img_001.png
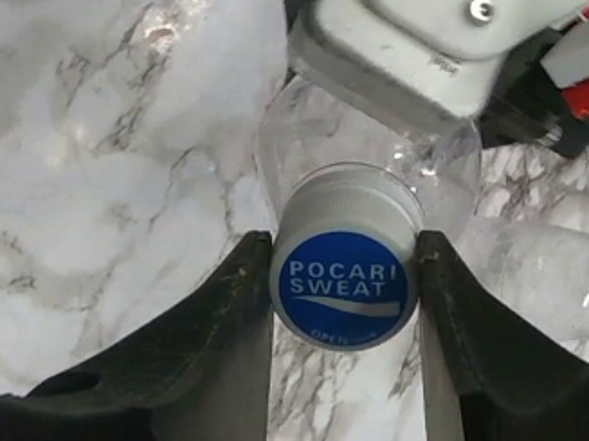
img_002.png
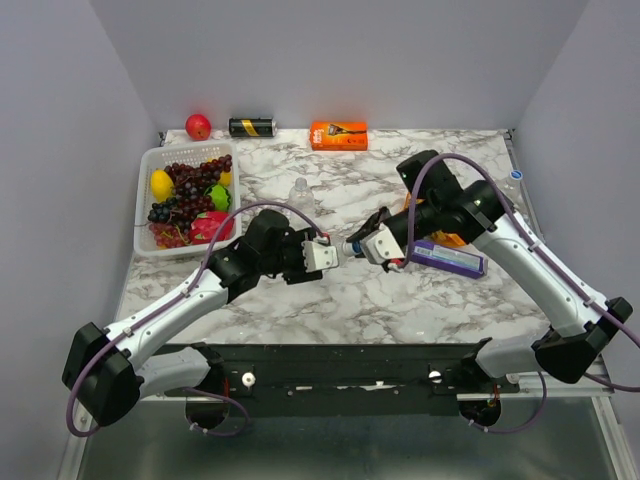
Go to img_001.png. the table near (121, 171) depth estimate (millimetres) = 409
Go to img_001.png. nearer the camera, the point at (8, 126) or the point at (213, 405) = point at (213, 405)
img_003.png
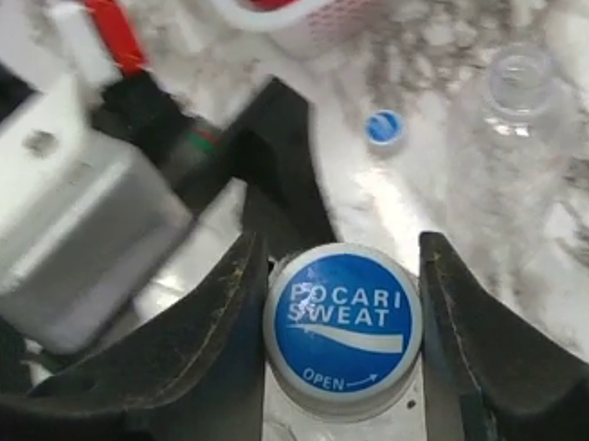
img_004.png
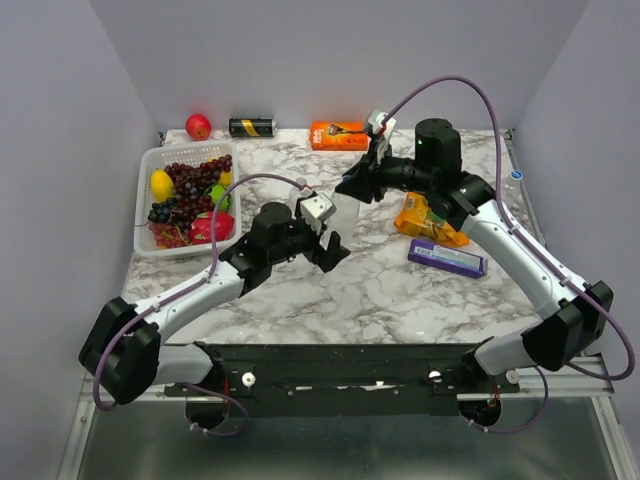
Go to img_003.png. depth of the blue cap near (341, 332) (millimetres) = 123
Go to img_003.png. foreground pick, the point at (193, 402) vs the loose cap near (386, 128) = point at (193, 402)
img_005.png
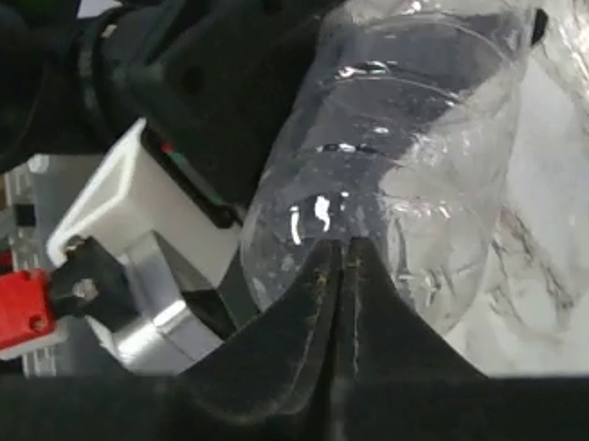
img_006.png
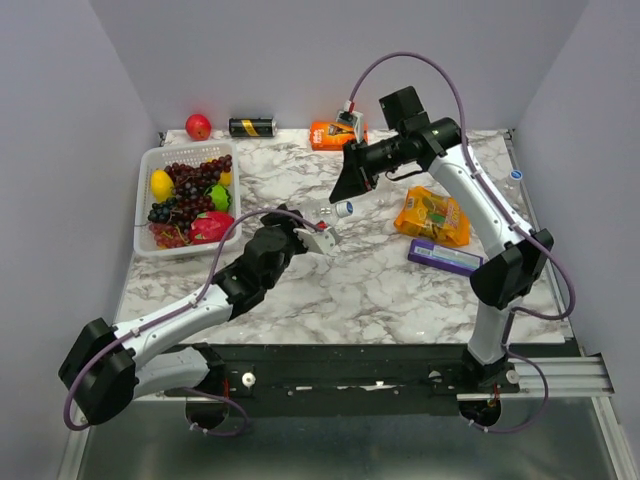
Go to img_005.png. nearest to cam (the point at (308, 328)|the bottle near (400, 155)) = point at (308, 328)
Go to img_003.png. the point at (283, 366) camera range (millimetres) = 124
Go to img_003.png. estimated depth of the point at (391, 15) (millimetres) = 549
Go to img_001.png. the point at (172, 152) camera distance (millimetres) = 422
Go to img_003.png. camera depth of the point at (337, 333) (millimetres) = 123
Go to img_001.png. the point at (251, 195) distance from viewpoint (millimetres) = 448
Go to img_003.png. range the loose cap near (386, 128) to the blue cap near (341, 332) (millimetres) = 390
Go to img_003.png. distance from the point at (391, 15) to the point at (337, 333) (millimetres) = 469
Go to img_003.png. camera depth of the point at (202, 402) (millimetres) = 90
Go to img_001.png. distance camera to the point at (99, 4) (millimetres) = 393
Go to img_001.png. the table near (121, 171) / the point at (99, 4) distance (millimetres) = 93
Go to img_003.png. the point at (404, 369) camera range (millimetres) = 121
